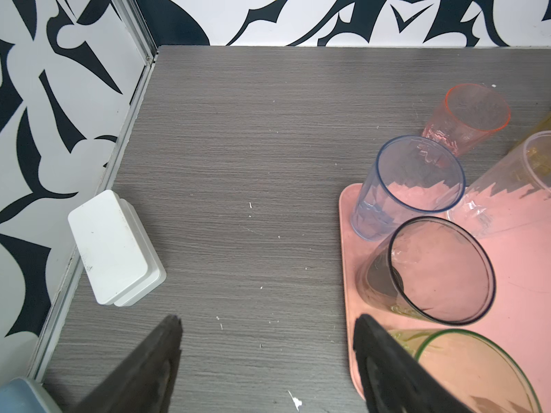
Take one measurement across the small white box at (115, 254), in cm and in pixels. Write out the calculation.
Actual size ≈ 14.8 cm
Edge pixels: (89, 200), (138, 300)
Apparent size = √((138 - 89)² + (300 - 200)²) = 111 px
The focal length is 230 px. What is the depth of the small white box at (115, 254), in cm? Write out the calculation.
Distance = focal length · actual size / apparent size = 230 · 14.8 / 111 = 30.7 cm
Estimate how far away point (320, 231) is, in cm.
35.5
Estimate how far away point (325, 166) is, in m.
0.401
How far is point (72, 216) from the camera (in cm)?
31.9
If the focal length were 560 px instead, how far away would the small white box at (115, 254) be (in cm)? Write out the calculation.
Distance = focal length · actual size / apparent size = 560 · 14.8 / 111 = 74.7 cm
